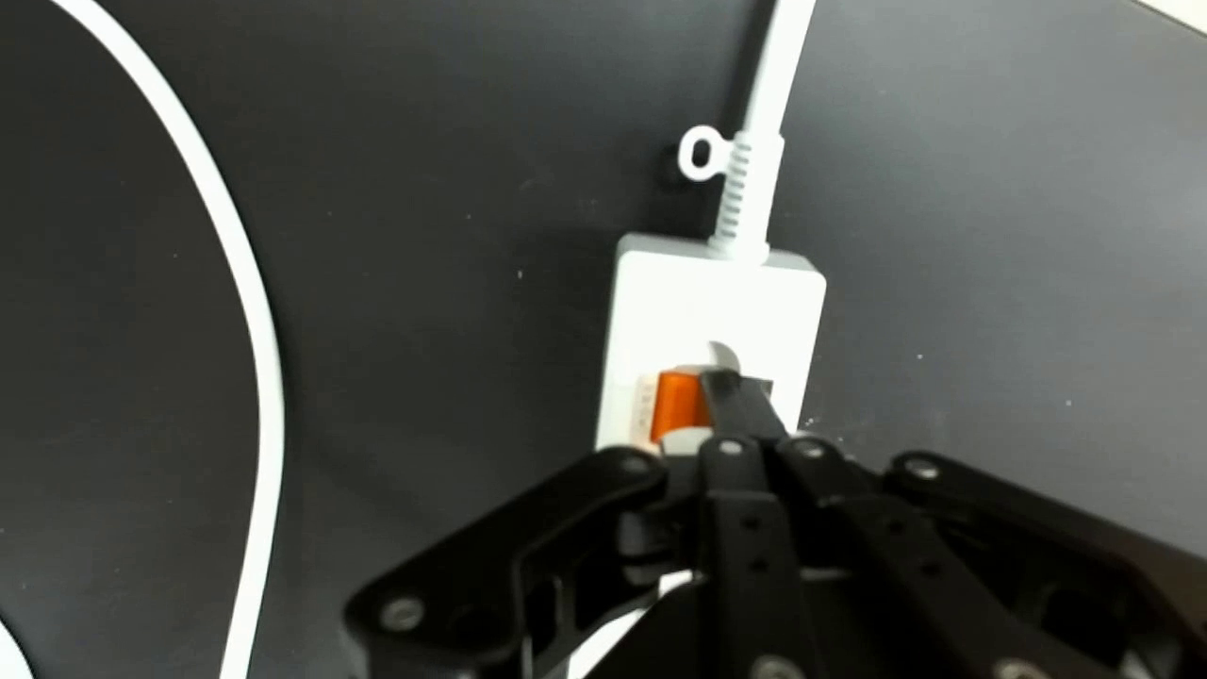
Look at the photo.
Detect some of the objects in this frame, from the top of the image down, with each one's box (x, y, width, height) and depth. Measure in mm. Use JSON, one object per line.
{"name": "white cable", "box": [53, 0, 232, 679], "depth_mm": 203}
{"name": "white cable", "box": [678, 0, 138, 264], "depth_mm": 169}
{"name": "white power strip", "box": [596, 234, 230, 217], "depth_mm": 168}

